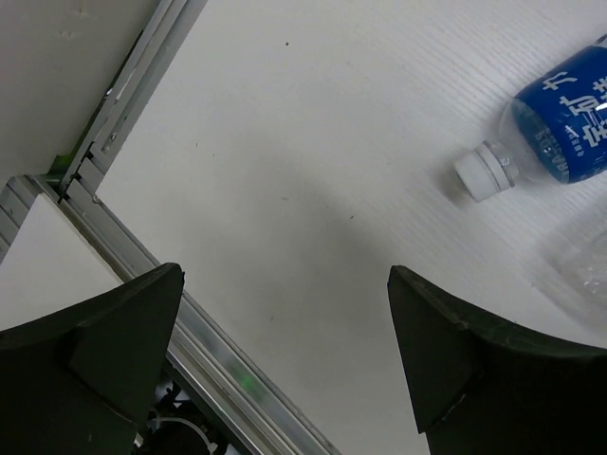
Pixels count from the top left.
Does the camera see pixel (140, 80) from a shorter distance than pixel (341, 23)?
No
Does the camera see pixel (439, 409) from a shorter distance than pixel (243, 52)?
Yes
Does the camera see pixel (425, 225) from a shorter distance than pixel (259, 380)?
Yes
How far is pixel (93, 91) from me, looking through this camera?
38.7 cm
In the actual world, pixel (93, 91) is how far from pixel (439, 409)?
43.0 cm
